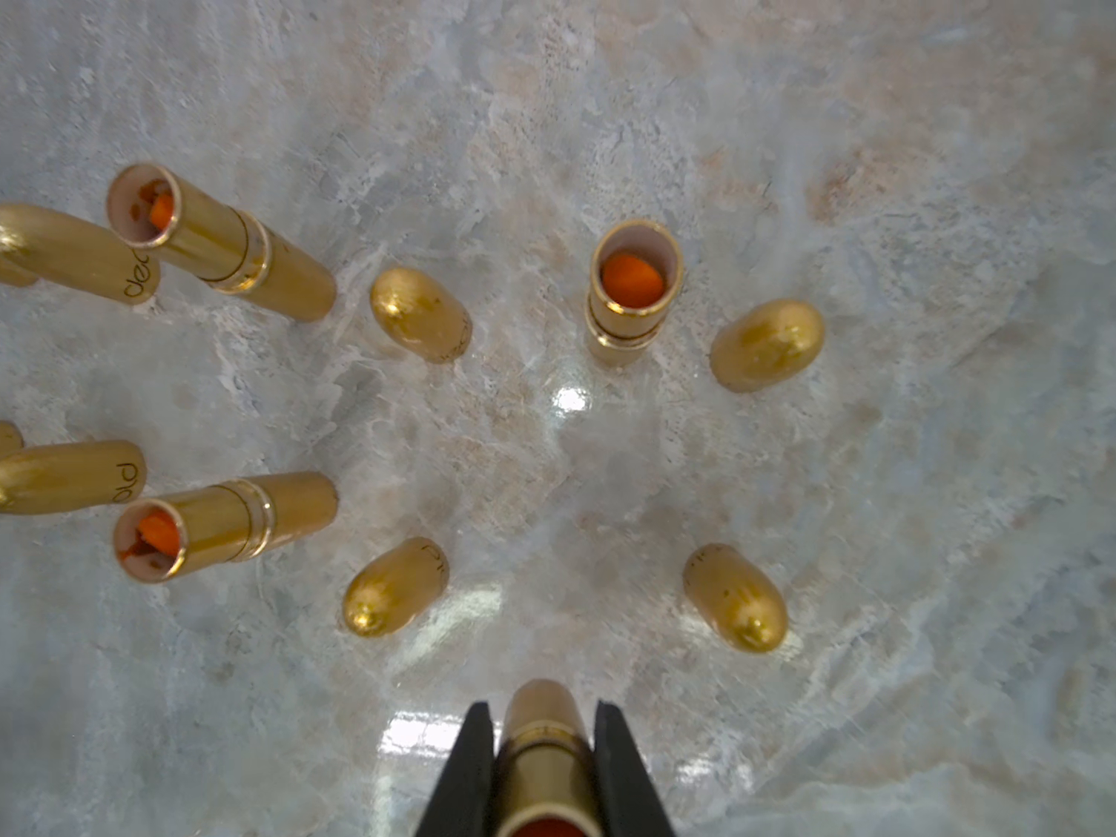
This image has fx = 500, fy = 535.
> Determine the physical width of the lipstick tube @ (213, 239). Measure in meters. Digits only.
0.017
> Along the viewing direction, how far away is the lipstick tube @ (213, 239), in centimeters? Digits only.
11.0
